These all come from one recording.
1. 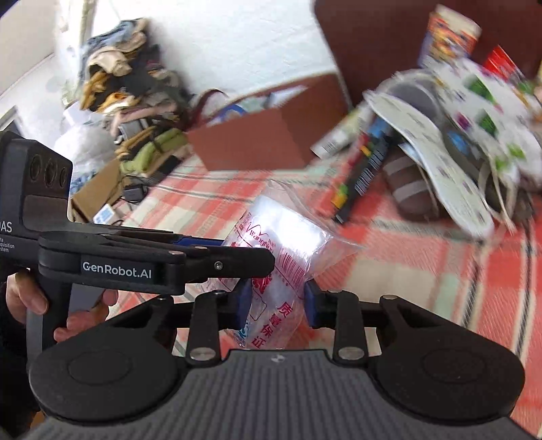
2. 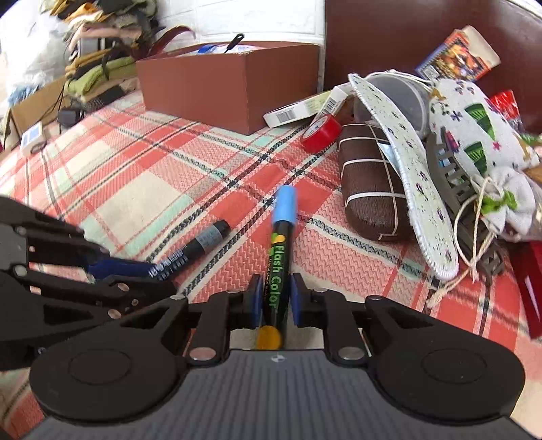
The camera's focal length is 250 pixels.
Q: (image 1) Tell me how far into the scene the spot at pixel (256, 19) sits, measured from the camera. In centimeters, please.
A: 38.5 centimetres
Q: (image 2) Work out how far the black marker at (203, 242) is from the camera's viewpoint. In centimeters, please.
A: 18.1 centimetres
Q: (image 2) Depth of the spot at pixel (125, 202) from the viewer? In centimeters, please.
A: 23.3 centimetres
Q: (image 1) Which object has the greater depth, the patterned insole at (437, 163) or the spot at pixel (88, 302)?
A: The patterned insole at (437, 163)
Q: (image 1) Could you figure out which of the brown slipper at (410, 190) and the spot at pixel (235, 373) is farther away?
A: The brown slipper at (410, 190)
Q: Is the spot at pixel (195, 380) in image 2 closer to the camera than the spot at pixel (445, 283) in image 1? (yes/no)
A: Yes
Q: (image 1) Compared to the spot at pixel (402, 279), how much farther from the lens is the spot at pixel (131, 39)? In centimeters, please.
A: 31.8 centimetres
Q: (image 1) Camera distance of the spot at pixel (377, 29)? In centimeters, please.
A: 27.8 centimetres
